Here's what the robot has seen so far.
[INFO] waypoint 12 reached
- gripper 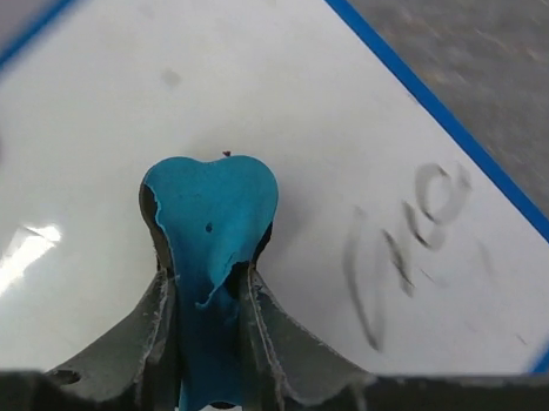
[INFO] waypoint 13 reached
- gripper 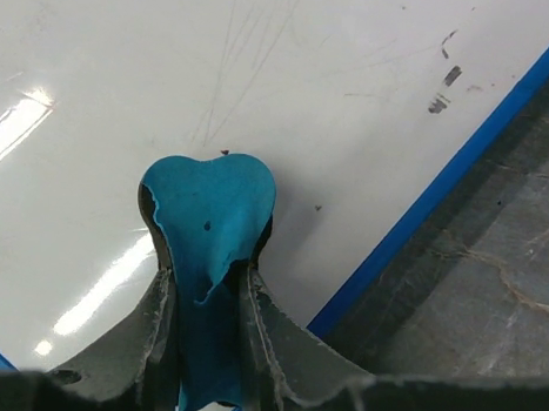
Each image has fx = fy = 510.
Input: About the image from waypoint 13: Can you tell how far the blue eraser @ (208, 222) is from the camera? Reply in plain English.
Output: I'd estimate 5 inches.
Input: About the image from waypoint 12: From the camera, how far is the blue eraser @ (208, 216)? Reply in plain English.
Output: Close to 5 inches.
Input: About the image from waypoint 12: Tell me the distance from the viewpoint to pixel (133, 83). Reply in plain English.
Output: 6 inches, roughly.
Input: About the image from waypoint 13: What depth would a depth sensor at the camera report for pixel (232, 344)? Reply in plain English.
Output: 5 inches.
